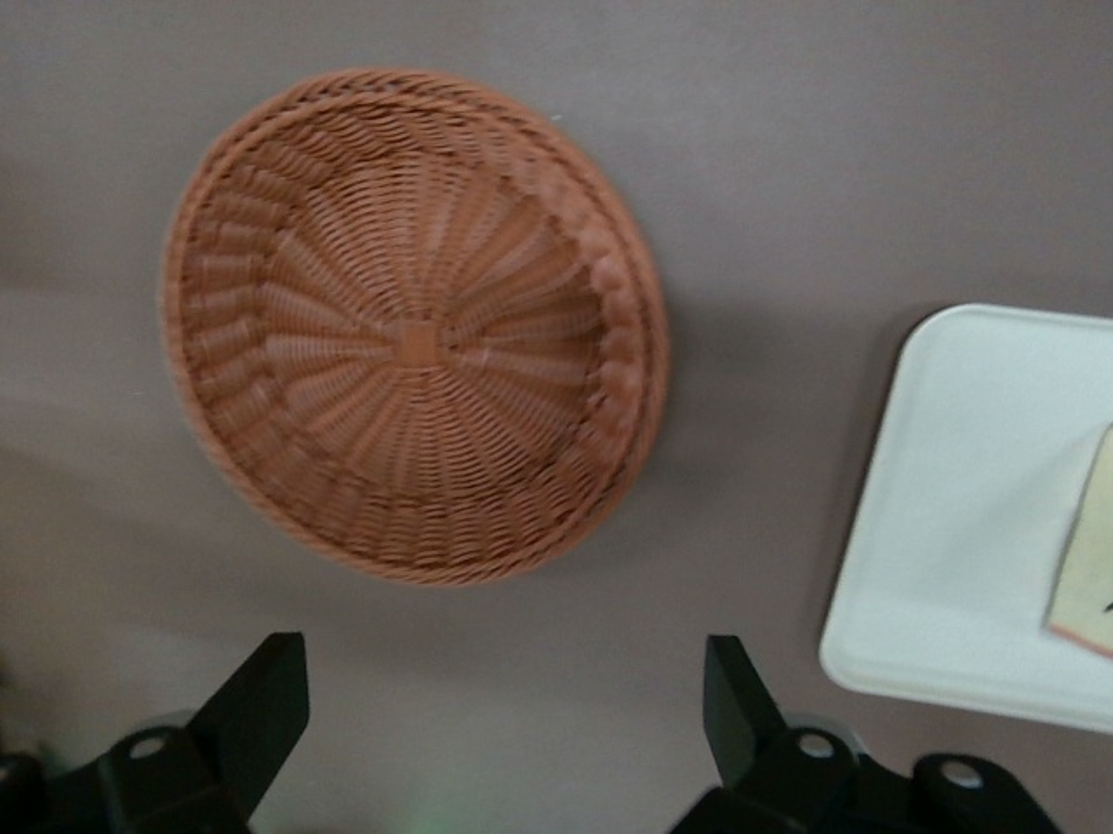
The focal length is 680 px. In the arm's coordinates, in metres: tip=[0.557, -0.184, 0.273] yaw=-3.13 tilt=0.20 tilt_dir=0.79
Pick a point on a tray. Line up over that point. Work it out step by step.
Tray: at (973, 522)
Where the gripper would land: (598, 386)
Offset right in the image ≈ 0.232 m
Offset up in the image ≈ -0.088 m
Image right, in the arm's axes = (cos(yaw), sin(yaw)) = (cos(-3.13), sin(-3.13)) = (-1.000, -0.012)
Image up, in the arm's axes = (-sin(yaw), cos(yaw)) = (0.012, -1.000)
Move = offset right · image right + offset up · image up = 0.232 · (-1.000, -0.012) + (-0.088) · (0.012, -1.000) = (-0.233, 0.085) m
New position = tip + move = (0.557, -0.184) + (-0.233, 0.085) = (0.324, -0.099) m
Length of the move = √((-0.233)² + 0.085²) = 0.248 m
Lined up to begin with (within 0.02 m)? 0.248 ≥ 0.02, so no
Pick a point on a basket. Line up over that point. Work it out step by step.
Basket: at (414, 324)
Where the gripper would land: (598, 386)
Offset right in the image ≈ -0.113 m
Offset up in the image ≈ 0.035 m
Image right, in the arm's axes = (cos(yaw), sin(yaw)) = (cos(-3.13), sin(-3.13)) = (-1.000, -0.012)
Image up, in the arm's axes = (-sin(yaw), cos(yaw)) = (0.012, -1.000)
Move = offset right · image right + offset up · image up = -0.113 · (-1.000, -0.012) + 0.035 · (0.012, -1.000) = (0.113, -0.034) m
New position = tip + move = (0.557, -0.184) + (0.113, -0.034) = (0.670, -0.218) m
Length of the move = √(0.113² + (-0.034)²) = 0.118 m
Lined up to begin with (within 0.02 m)? 0.118 ≥ 0.02, so no
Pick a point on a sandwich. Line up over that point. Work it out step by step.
Sandwich: at (1086, 567)
Where the gripper would land: (598, 386)
Offset right in the image ≈ 0.300 m
Offset up in the image ≈ -0.113 m
Image right, in the arm's axes = (cos(yaw), sin(yaw)) = (cos(-3.13), sin(-3.13)) = (-1.000, -0.012)
Image up, in the arm's axes = (-sin(yaw), cos(yaw)) = (0.012, -1.000)
Move = offset right · image right + offset up · image up = 0.300 · (-1.000, -0.012) + (-0.113) · (0.012, -1.000) = (-0.301, 0.109) m
New position = tip + move = (0.557, -0.184) + (-0.301, 0.109) = (0.256, -0.075) m
Length of the move = √((-0.301)² + 0.109²) = 0.320 m
Lined up to begin with (within 0.02 m)? 0.320 ≥ 0.02, so no
